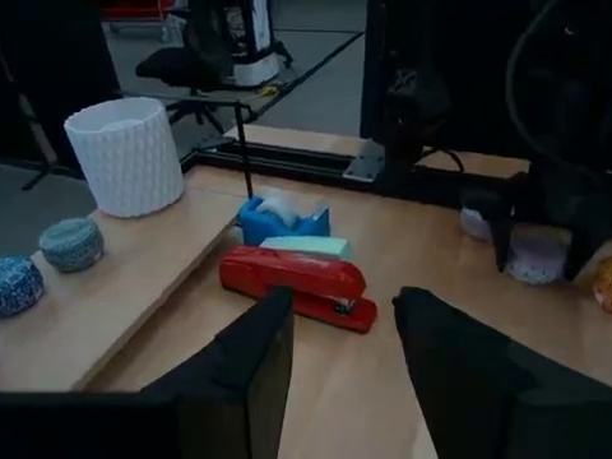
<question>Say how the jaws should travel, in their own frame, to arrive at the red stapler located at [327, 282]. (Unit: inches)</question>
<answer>0.4 right / 5.2 down / 10.8 forward</answer>
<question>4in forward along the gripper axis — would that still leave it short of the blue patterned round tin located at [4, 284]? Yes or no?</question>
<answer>yes</answer>
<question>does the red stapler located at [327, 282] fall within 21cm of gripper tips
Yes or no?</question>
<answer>no</answer>
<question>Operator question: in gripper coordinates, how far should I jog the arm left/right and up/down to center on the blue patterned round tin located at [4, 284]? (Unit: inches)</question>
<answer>12.2 left / 5.1 down</answer>
